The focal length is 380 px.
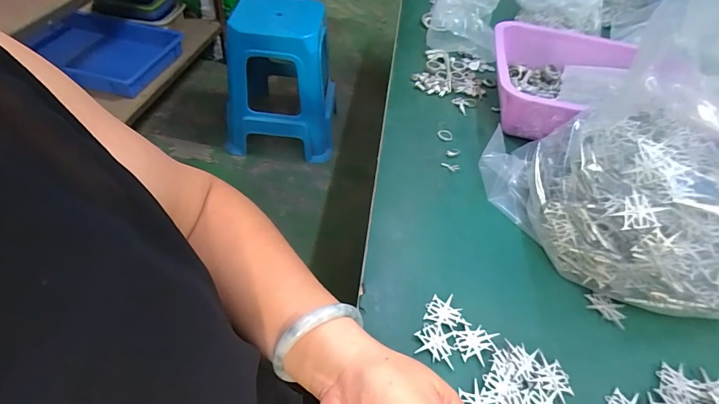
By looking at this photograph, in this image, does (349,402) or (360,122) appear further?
(360,122)

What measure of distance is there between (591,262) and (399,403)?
27.4cm

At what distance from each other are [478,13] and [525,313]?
56.4cm

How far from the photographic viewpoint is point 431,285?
1.203 ft

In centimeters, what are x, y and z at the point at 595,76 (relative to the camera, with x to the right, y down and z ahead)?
(35.4, -18.8, 57.0)

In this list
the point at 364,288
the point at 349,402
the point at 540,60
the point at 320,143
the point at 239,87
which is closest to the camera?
the point at 349,402

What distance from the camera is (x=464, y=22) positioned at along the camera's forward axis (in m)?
0.64

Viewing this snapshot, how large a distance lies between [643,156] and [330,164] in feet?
3.92

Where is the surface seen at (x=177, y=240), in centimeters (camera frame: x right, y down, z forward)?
(-10.8, 2.3, 22.6)

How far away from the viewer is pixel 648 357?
34.6 cm

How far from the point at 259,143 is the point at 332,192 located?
1.106 feet

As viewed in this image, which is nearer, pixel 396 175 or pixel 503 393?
pixel 503 393

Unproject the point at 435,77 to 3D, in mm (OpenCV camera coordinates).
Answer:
(120, -197, 601)

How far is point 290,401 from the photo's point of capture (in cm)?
32.3

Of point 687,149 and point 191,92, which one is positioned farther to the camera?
point 191,92

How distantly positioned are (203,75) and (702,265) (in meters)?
1.83

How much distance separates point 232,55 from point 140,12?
52.0cm

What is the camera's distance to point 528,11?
72.7 cm

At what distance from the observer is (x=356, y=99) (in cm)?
174.5

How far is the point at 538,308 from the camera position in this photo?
14.50 inches

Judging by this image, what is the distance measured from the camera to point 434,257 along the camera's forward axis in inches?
15.42

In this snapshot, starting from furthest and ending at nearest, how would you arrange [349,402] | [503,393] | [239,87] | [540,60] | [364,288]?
[239,87]
[540,60]
[364,288]
[503,393]
[349,402]

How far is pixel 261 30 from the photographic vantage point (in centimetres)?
116.3
